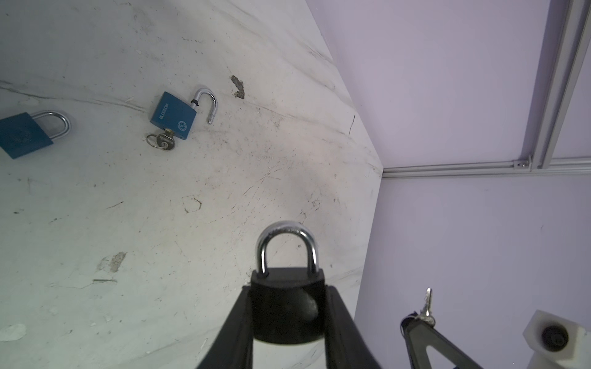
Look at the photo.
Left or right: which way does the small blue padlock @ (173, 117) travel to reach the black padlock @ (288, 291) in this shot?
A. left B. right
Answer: B
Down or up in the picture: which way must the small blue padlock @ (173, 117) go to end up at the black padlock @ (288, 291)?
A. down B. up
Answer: A
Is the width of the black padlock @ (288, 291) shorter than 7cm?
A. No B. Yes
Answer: B
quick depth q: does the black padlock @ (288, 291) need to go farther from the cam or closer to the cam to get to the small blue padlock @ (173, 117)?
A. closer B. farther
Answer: B
